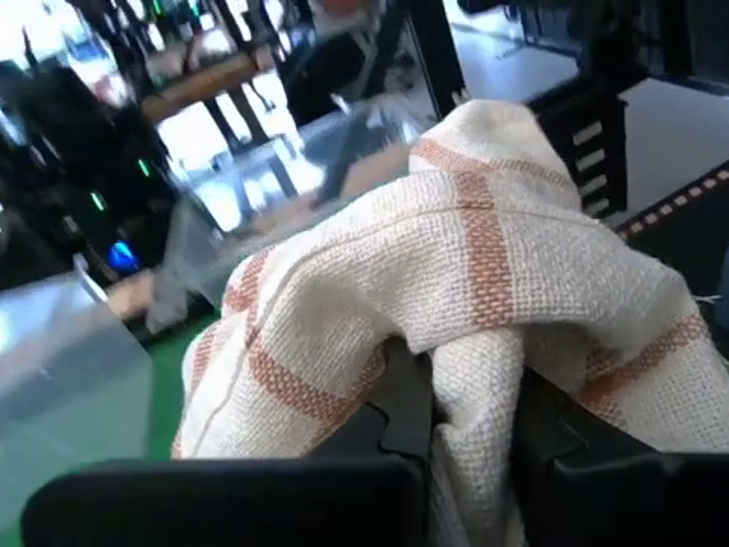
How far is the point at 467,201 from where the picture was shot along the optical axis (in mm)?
91

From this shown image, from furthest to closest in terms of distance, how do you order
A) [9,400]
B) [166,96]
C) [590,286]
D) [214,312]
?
1. [166,96]
2. [214,312]
3. [9,400]
4. [590,286]

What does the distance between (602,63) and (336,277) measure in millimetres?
668

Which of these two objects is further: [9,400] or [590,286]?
[9,400]

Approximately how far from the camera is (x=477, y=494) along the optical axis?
0.071 m

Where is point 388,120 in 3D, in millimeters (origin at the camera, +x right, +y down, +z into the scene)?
(28, -174, 562)

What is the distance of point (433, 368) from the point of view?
86mm

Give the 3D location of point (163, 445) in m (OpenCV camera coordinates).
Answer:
(-0.196, 0.169, 0.492)

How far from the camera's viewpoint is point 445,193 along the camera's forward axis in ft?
0.302

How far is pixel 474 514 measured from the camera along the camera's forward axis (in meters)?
0.072

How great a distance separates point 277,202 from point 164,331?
210 millimetres

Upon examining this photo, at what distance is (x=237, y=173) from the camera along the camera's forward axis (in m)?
0.582

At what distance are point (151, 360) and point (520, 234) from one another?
599mm

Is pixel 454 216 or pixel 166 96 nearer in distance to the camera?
pixel 454 216

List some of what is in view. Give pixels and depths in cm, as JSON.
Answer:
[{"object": "white-checked towel", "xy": [473, 289], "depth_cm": 8.2}]

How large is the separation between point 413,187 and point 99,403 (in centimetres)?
51.9

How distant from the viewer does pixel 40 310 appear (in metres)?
0.436

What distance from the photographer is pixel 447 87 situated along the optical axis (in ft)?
1.800
